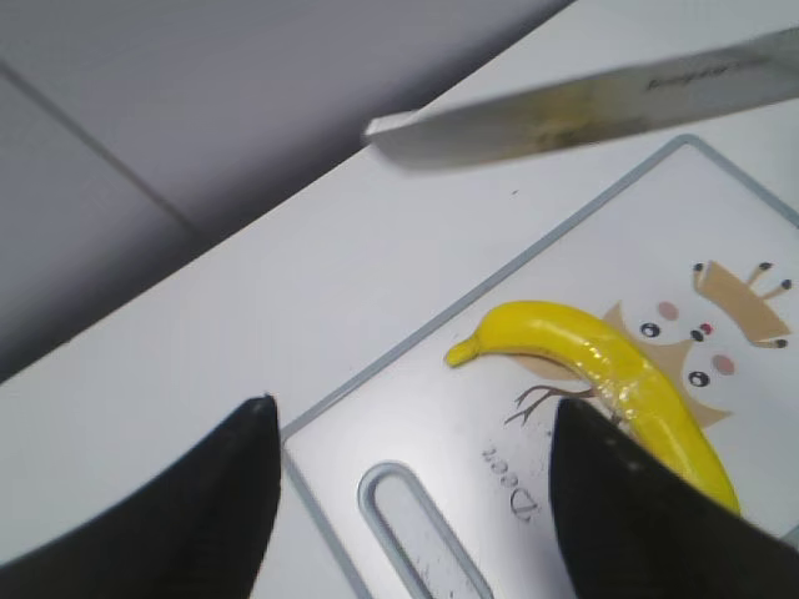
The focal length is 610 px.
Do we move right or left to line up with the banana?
Should be right.
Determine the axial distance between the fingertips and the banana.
Estimated 227 mm.
